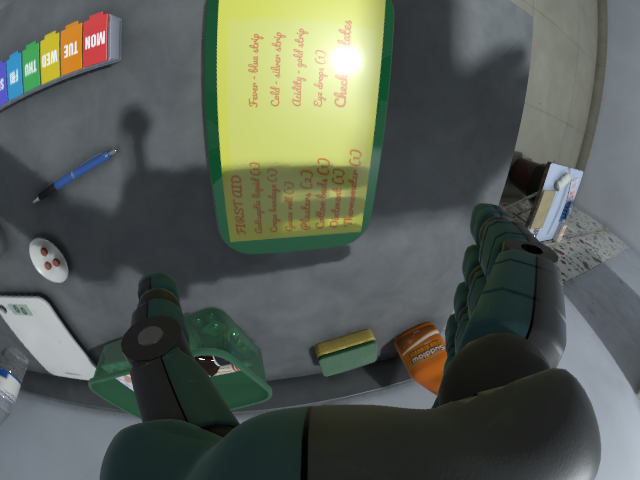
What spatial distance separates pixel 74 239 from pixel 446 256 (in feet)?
1.615

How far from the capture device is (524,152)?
1.233 m

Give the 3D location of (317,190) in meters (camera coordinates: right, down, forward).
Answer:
(-0.002, -0.047, 0.253)

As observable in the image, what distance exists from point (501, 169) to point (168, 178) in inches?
15.87

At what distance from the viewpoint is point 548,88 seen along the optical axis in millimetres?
1020

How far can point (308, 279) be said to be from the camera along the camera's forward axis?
328 mm

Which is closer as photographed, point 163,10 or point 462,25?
point 163,10

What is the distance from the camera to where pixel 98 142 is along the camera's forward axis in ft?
0.596

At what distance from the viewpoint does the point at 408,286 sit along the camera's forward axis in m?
0.382

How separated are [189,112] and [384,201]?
0.218 m

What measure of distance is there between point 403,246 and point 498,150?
0.185 metres

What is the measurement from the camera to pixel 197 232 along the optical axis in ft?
0.851

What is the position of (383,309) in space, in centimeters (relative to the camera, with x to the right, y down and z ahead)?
(9.7, 10.7, 39.8)

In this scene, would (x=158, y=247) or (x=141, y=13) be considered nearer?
(x=141, y=13)

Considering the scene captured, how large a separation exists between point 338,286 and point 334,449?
0.326m

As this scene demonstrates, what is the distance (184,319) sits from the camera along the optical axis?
0.132 meters

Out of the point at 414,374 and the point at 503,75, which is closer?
the point at 503,75

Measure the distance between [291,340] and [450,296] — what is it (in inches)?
11.04

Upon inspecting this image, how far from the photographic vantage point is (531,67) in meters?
0.937

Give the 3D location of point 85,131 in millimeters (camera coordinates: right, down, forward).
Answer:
(-220, -102, 171)

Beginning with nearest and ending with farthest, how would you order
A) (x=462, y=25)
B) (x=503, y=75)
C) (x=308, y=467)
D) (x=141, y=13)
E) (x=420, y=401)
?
(x=308, y=467) → (x=141, y=13) → (x=462, y=25) → (x=503, y=75) → (x=420, y=401)

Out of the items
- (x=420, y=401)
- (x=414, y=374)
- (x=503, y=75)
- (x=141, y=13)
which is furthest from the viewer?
(x=420, y=401)

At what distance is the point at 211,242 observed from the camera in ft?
0.885
